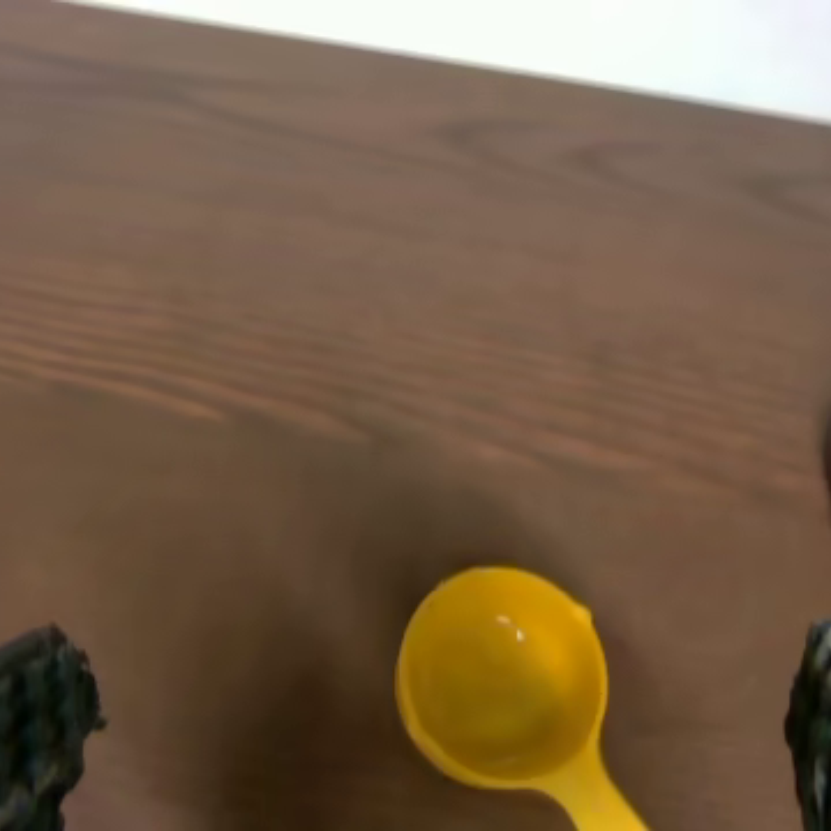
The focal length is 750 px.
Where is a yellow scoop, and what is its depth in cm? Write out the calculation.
Location: (502, 677)
Edges: (409, 736), (608, 686)
Size in the image = sqrt((608 - 409)^2 + (736 - 686)^2) = 205 px
Real size: about 6.2 cm
Depth = focal length * real size / size in the image = 750 * 6.2 / 205 = 22.7 cm
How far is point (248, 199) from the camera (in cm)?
40.5
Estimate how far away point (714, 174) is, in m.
0.47
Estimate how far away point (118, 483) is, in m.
0.29
